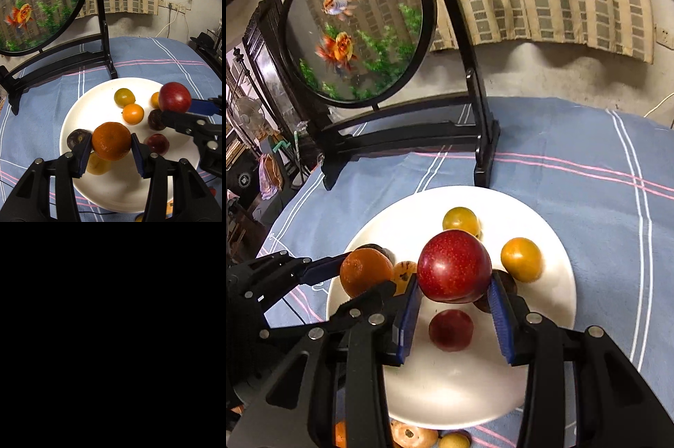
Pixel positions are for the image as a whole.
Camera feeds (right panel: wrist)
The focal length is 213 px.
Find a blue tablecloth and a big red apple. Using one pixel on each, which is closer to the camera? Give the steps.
Blue tablecloth: at (632, 241), depth ≈ 16.9 cm
Big red apple: at (455, 265), depth ≈ 9.9 cm
Depths: 9.9 < 16.9
Closer: big red apple
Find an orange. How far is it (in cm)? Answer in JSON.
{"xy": [366, 272], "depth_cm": 14.6}
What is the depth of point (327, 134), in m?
0.366
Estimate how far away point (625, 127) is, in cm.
25.1
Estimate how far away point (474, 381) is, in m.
0.149
